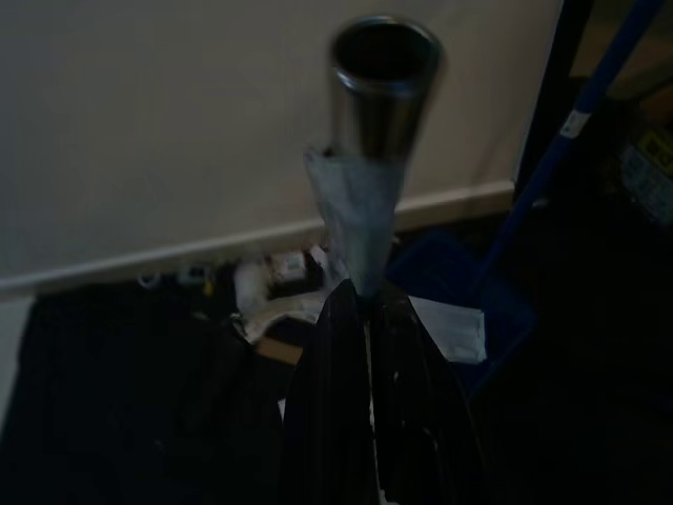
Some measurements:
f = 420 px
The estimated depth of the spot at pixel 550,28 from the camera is 49.3cm.
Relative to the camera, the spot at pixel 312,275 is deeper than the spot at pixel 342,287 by 75.7cm.
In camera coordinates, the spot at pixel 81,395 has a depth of 84.6cm.
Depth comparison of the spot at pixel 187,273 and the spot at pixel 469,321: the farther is the spot at pixel 187,273.
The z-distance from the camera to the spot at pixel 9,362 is 91.7cm.
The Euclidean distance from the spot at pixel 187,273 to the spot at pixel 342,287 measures 86.2cm.
